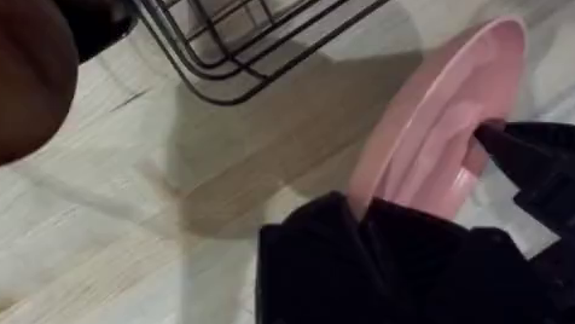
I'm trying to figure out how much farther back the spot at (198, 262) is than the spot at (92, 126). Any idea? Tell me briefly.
Looks like 59 millimetres.

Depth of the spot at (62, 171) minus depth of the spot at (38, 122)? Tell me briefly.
Close to 215 millimetres.

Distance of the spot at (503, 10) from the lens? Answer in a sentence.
I'd say 423 millimetres.

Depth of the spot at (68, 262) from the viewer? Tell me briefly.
355 millimetres, roughly.

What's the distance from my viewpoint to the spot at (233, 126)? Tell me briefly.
Maybe 371 millimetres.

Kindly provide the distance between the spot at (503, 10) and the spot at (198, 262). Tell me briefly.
roughly 359 millimetres

